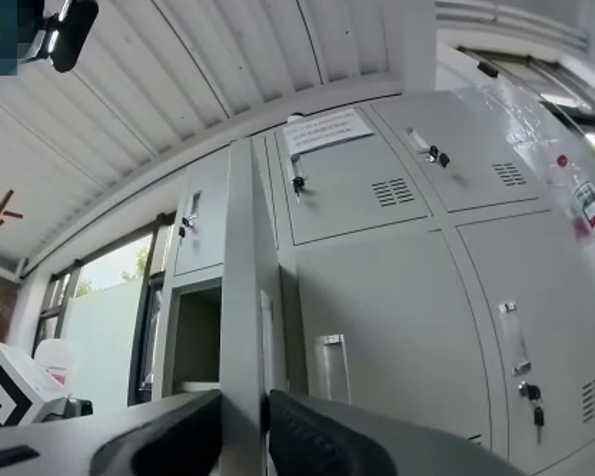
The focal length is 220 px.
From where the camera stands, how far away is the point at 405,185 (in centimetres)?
43.0

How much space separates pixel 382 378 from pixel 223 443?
249mm

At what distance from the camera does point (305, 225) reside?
430 mm

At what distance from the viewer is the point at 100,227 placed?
66.47 inches

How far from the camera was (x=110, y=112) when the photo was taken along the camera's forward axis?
120.1cm

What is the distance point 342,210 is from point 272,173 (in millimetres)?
214

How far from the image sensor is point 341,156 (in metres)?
0.517

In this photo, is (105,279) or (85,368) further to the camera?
(105,279)

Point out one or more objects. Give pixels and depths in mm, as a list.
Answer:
- open locker door [239,279]: 112 mm

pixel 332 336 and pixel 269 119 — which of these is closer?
pixel 332 336

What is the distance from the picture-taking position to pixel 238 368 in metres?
0.089

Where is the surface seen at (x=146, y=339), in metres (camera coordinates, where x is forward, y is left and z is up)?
(1.130, 1.020, -0.673)

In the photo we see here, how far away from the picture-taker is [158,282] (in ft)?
4.414

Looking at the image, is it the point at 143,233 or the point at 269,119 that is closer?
the point at 269,119

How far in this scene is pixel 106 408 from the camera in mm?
904

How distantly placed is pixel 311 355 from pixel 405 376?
0.134 m

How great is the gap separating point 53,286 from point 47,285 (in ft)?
0.325

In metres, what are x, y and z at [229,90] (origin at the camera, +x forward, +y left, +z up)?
(1.412, 0.426, 1.075)
